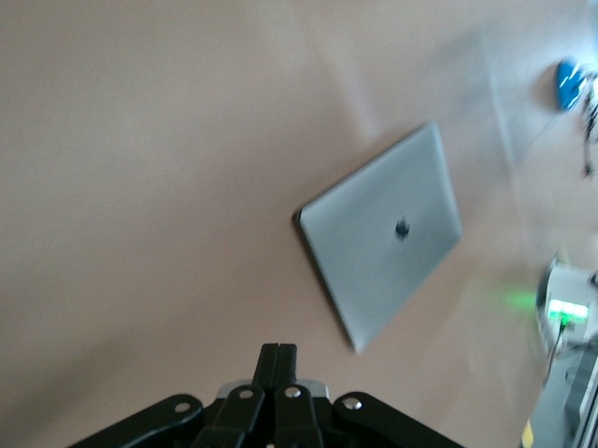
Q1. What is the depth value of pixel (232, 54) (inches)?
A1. 14.3 in or so.

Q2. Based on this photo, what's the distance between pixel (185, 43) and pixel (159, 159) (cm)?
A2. Roughly 11.2 cm.

